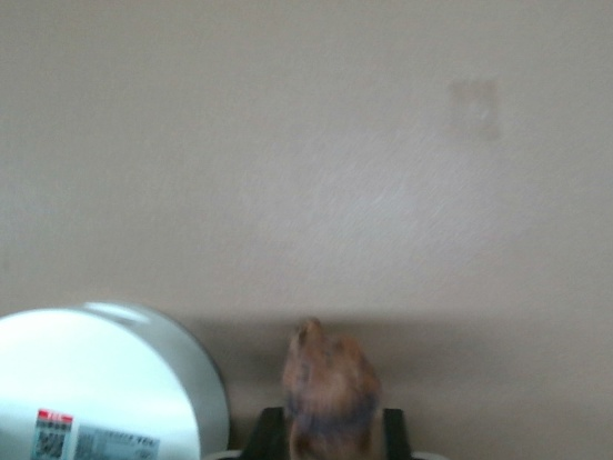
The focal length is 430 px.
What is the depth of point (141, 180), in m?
0.206
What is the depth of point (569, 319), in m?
0.207
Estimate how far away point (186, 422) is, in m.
0.176
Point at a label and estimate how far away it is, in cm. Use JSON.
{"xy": [112, 452], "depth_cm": 17.5}
